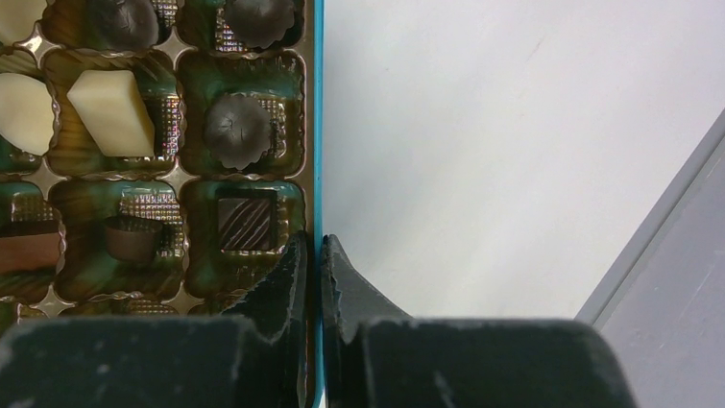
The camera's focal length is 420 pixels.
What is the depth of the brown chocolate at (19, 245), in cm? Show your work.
True size ~ 2.1 cm
Endpoints: (16, 221), (24, 271)
Size in the image = sqrt((24 - 16)**2 + (271 - 221)**2) = 51 px
Distance = focal length * true size / size in the image = 420 * 2.1 / 51 = 17.3 cm
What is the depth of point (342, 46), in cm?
23.7
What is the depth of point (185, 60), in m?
0.16
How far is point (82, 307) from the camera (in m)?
0.16
